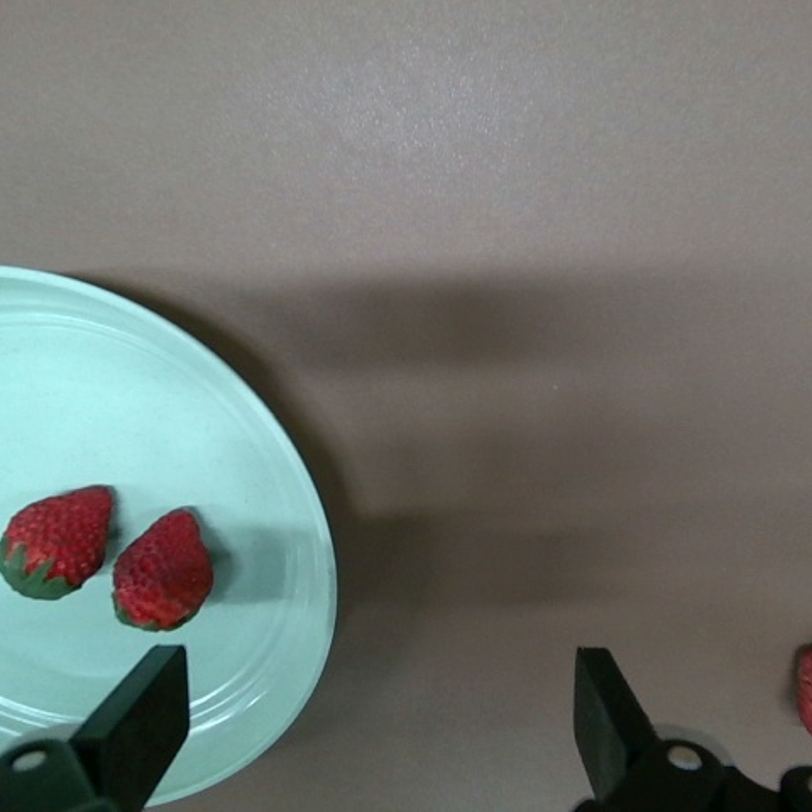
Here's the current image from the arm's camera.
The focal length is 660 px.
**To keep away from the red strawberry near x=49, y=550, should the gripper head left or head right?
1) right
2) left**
1) right

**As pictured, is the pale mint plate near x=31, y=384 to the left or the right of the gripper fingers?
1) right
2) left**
2) left

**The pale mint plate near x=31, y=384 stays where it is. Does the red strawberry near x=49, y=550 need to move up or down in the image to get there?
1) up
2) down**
1) up

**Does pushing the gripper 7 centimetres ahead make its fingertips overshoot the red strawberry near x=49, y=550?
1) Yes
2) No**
1) Yes

